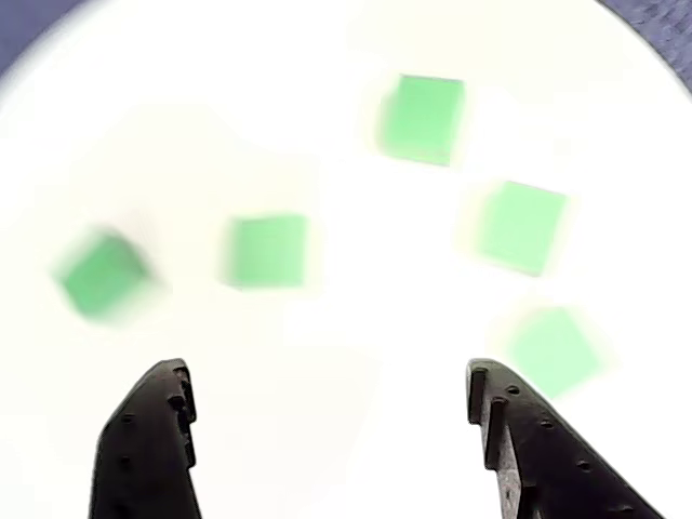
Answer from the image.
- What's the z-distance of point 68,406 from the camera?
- 17.6 centimetres
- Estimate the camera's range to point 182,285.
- 18.4 centimetres
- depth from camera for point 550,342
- 17.6 centimetres
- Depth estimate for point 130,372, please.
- 18.0 centimetres
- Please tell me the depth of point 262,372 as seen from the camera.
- 17.8 centimetres
